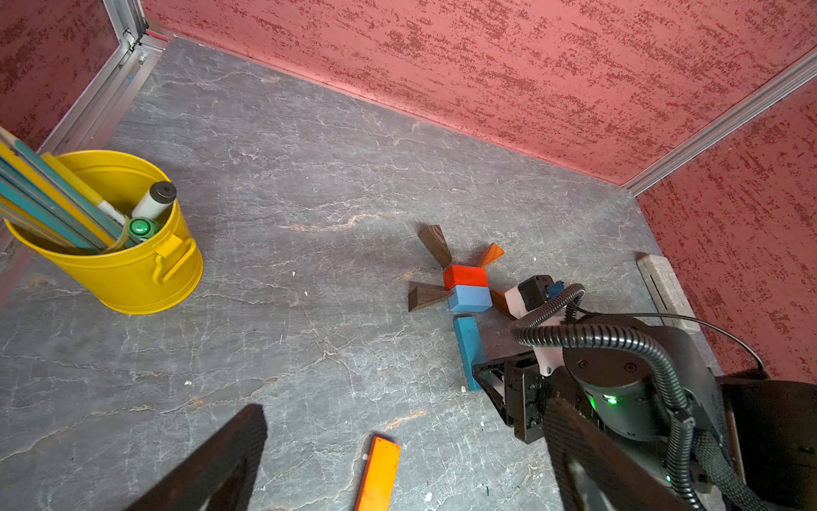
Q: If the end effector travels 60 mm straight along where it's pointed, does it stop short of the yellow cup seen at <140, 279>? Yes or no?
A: Yes.
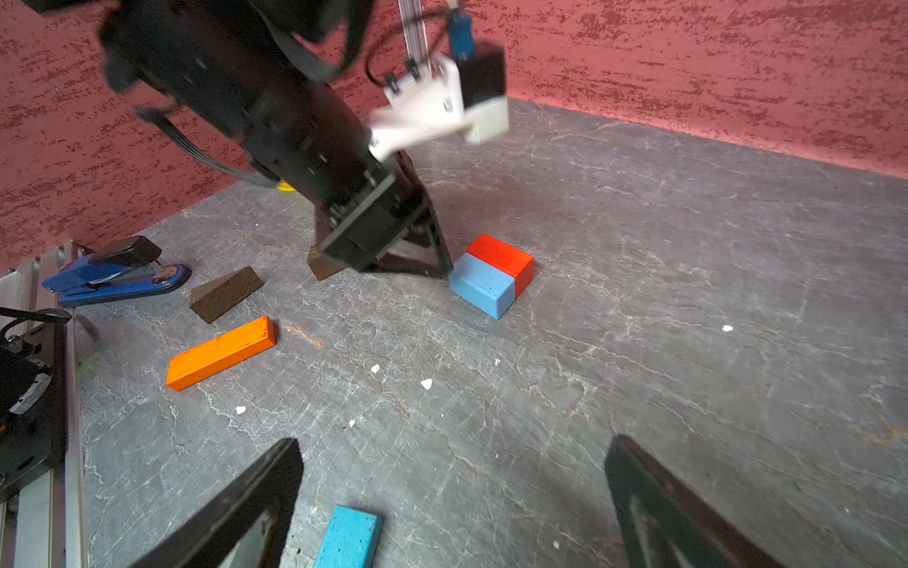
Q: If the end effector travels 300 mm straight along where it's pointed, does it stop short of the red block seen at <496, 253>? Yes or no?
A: No.
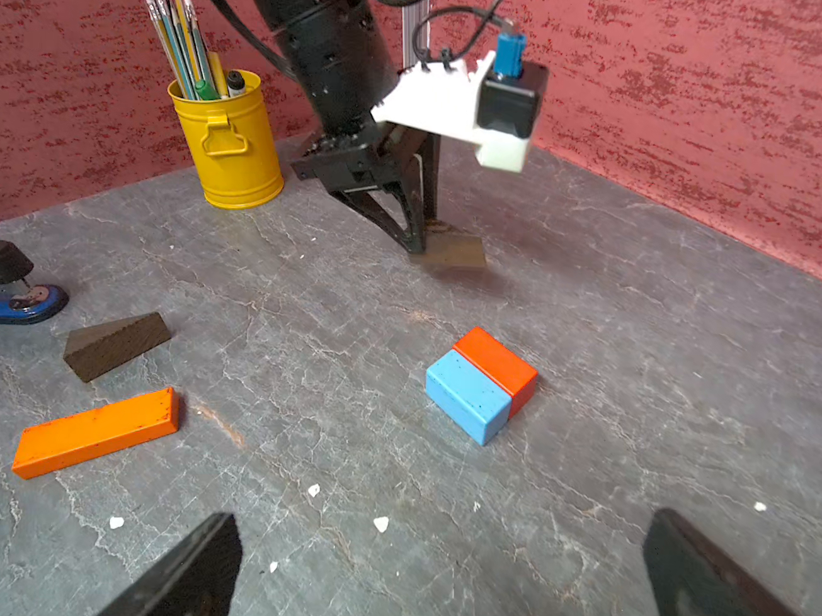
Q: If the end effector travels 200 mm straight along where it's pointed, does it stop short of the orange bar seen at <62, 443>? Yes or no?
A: No.
